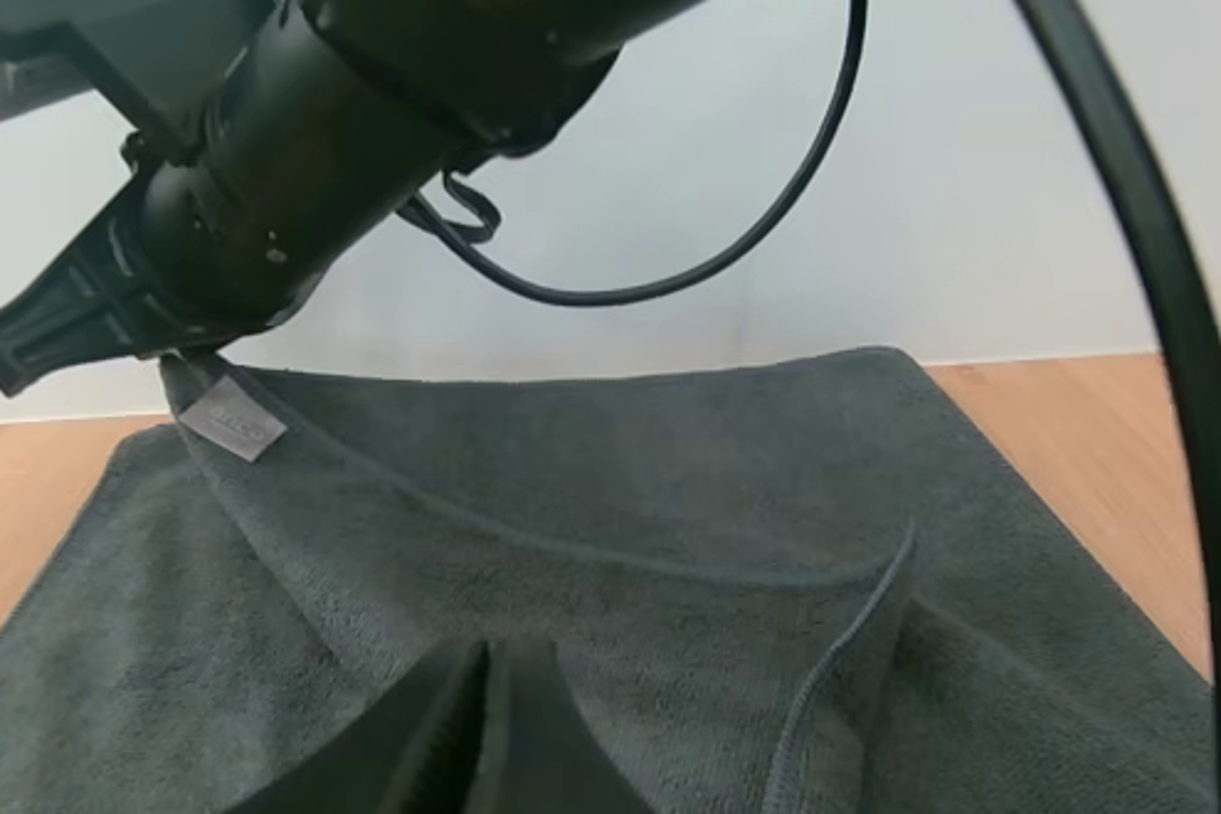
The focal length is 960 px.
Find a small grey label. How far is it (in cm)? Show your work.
Pixel: (225, 418)
Endpoints: (202, 397), (264, 450)
Apparent span = √((264 − 202)² + (450 − 397)²) = 82 px
Actual span ≈ 3.2 cm
Depth = focal length × actual span ÷ apparent span = 960 × 3.2 ÷ 82 = 37.5 cm
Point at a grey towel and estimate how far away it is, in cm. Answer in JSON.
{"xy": [839, 642], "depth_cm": 30.3}
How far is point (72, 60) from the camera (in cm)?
26.0
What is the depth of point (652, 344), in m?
0.49
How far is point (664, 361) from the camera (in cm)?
49.3
